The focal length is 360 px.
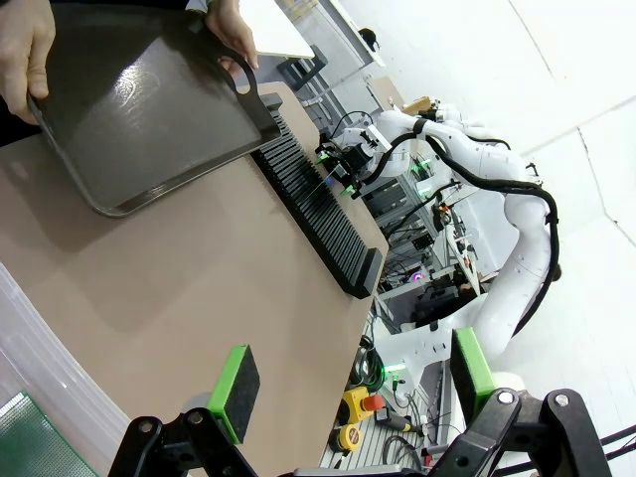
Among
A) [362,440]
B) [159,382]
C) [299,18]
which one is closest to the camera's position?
[159,382]

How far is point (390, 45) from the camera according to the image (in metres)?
3.48

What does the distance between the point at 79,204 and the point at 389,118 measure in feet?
2.55

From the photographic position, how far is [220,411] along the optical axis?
98 millimetres

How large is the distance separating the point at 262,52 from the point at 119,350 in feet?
3.21

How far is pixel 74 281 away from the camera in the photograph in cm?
31.4

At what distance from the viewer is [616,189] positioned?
3.27 m

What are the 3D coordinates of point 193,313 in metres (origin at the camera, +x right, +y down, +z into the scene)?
(-0.158, 0.088, 0.433)

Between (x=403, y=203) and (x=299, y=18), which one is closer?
(x=403, y=203)

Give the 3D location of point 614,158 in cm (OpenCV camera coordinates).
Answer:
(351.0, -100.9, 314.6)

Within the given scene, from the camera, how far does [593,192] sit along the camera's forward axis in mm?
3430

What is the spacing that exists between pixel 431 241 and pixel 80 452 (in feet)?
8.30

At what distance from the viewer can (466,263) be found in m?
2.54

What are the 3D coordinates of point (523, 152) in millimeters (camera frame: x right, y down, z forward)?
(2346, -1044, 3580)

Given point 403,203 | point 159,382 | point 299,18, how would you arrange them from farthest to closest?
point 299,18 > point 403,203 > point 159,382

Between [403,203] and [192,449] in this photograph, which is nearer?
[192,449]

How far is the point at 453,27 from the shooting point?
3.18 m

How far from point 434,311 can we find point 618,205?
279.4 cm

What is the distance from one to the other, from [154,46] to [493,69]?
3.88 meters

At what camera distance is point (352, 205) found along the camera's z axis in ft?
3.20

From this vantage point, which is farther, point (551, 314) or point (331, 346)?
point (551, 314)

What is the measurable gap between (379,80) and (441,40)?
156.6 cm

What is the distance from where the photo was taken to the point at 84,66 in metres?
0.34
